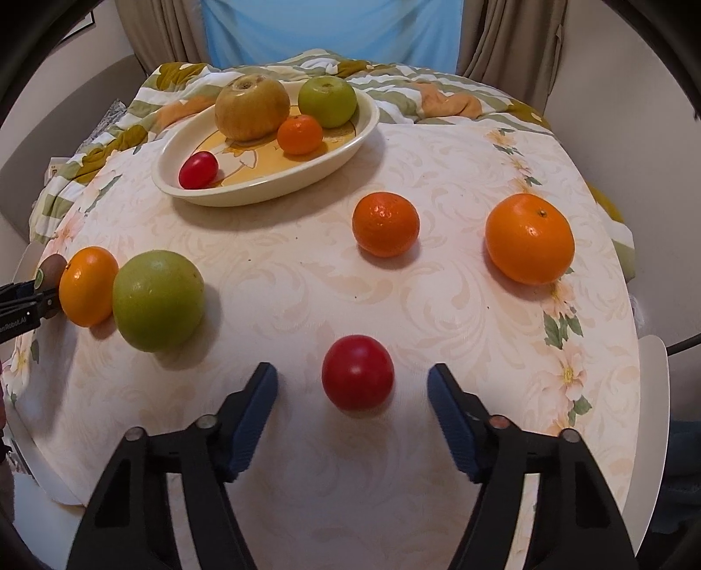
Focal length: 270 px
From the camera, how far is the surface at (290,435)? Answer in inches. 4.4 inches.
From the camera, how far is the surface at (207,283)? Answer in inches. 5.9 inches.
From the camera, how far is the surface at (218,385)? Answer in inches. 4.8 inches.
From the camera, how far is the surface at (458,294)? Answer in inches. 5.6 inches.
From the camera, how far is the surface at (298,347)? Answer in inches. 5.2 inches.
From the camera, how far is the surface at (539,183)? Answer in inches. 7.6 inches.
